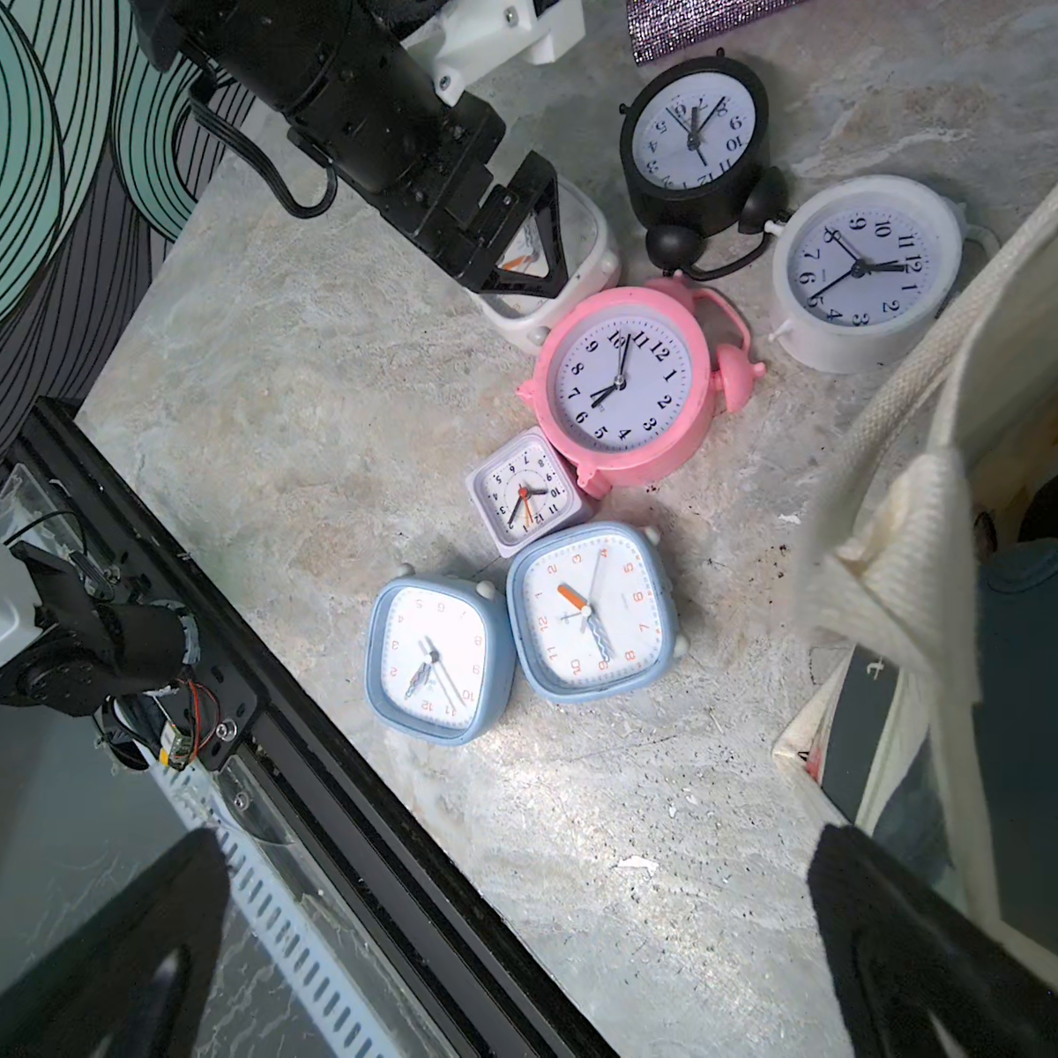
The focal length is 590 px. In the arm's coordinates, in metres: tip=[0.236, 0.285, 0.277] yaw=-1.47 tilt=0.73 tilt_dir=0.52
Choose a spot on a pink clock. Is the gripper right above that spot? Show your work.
Pink clock: pixel (626, 383)
Spot straight below the gripper: (674, 709)
Offset right in the picture: about -0.018 m
Offset up in the picture: about 0.181 m
Picture right, in the arm's axes = (cos(yaw), sin(yaw)) = (cos(-1.47), sin(-1.47)) = (0.101, -0.995)
Picture up, in the arm's axes = (-sin(yaw), cos(yaw)) = (0.995, 0.101)
Move = offset right * picture right + offset up * picture up = -0.018 * (0.101, -0.995) + 0.181 * (0.995, 0.101) = (0.178, 0.036) m
New position = tip + move = (0.236, 0.285) + (0.178, 0.036) = (0.414, 0.321) m
Length of the move = sqrt(0.178^2 + 0.036^2) = 0.182 m
Lined up (within 0.02 m)? 0.182 >= 0.02, so no
